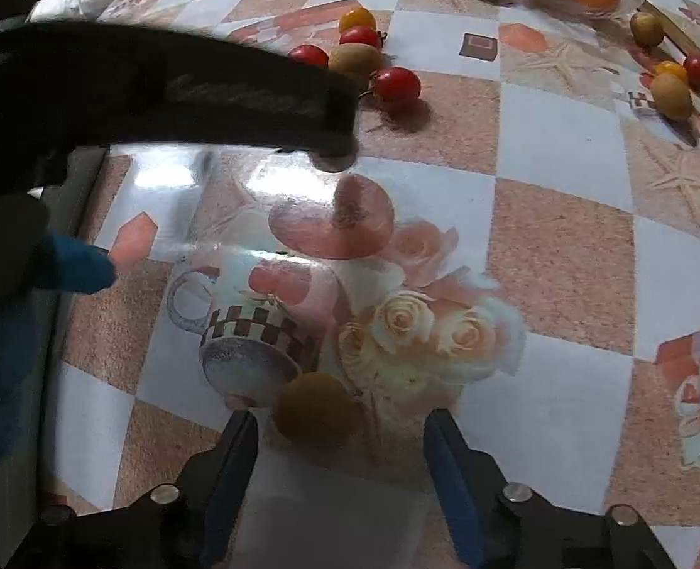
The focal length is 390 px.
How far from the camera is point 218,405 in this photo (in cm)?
13.9

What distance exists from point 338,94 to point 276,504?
132 millimetres

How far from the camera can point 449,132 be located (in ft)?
0.53

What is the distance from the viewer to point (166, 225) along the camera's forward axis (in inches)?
6.83

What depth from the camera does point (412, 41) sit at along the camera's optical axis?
0.19m

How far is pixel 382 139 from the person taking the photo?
0.17 meters

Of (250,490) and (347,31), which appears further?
(347,31)

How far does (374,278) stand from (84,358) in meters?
0.15

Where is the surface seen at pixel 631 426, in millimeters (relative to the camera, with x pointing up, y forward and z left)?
(-49, 108, -105)

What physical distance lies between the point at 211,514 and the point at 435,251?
11.5cm

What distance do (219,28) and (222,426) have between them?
0.879 feet

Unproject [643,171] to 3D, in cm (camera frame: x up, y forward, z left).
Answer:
(5.7, 13.9, -13.8)

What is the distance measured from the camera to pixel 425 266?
14.3 cm

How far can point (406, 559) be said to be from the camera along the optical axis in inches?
4.27

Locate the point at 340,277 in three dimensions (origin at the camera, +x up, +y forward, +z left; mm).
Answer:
(3, 147, 3)

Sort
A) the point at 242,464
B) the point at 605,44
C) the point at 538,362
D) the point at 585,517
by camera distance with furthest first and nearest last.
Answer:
1. the point at 605,44
2. the point at 538,362
3. the point at 242,464
4. the point at 585,517

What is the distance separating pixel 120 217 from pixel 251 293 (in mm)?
100

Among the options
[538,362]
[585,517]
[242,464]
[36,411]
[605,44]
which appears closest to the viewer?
[585,517]

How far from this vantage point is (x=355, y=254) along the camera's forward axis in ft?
0.49

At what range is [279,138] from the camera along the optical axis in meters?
0.07

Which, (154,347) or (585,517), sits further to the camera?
(154,347)

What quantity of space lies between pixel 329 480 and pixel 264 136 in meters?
0.11

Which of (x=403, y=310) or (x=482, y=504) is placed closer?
(x=482, y=504)
